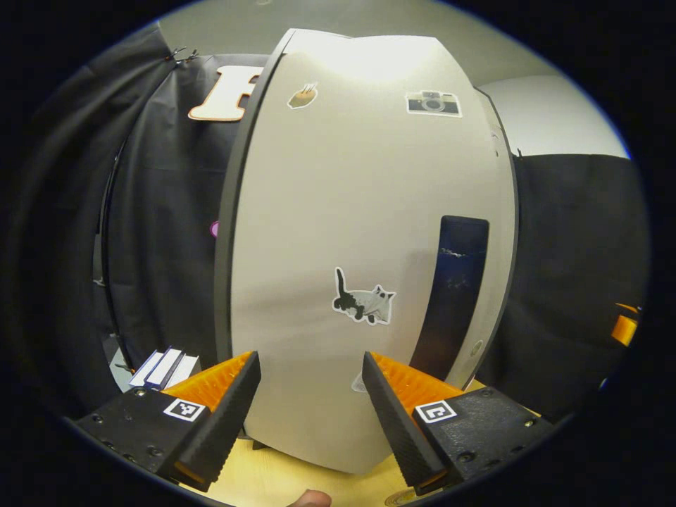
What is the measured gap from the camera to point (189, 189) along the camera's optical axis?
483mm

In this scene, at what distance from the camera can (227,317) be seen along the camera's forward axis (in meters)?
0.227

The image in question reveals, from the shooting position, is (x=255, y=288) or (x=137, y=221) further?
(x=137, y=221)

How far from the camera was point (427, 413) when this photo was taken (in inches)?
2.50

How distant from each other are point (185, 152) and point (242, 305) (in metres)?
0.548

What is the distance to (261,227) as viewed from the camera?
0.715 ft

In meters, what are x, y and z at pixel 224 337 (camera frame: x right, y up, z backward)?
(-0.135, -0.116, -0.229)

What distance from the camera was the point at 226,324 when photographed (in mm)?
227

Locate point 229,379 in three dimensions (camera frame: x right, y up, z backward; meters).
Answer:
(-0.059, -0.081, -0.097)

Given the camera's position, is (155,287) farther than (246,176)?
Yes

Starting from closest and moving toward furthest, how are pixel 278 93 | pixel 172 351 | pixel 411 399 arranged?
1. pixel 411 399
2. pixel 278 93
3. pixel 172 351

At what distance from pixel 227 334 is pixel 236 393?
0.541ft

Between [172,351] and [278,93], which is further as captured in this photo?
[172,351]

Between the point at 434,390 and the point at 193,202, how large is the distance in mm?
636

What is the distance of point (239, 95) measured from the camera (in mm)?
462

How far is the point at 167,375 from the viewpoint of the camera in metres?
0.267

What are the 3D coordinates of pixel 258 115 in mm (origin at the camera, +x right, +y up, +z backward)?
(-90, 192, -213)

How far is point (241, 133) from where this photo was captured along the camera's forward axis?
217mm

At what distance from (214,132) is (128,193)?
0.311 meters

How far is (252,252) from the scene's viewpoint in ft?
0.725

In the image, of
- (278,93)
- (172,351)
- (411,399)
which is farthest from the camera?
(172,351)

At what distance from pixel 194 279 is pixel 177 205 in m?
0.236

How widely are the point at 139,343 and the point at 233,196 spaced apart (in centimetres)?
63.5
